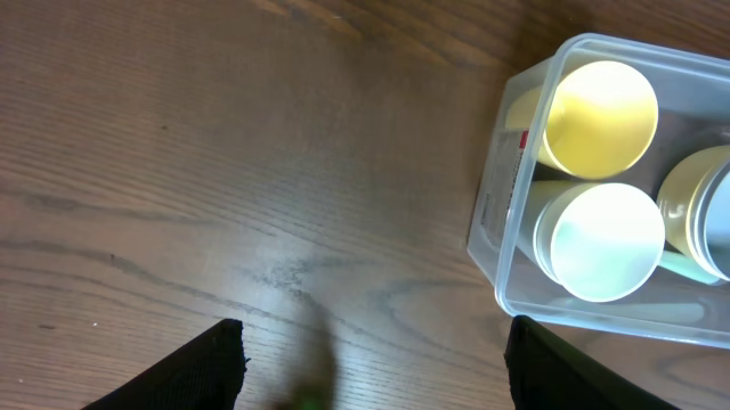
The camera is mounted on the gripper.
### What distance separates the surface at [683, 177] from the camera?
The surface at [683, 177] sits 0.313 meters from the camera.

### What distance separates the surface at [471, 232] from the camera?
The surface at [471, 232] sits 0.335 meters from the camera.

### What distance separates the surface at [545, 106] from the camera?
The surface at [545, 106] sits 0.226 meters from the camera.

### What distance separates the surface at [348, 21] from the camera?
The surface at [348, 21] sits 0.297 meters from the camera.

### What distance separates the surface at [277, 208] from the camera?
The surface at [277, 208] sits 0.322 meters from the camera.

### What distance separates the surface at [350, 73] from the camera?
The surface at [350, 73] sits 0.305 meters from the camera.

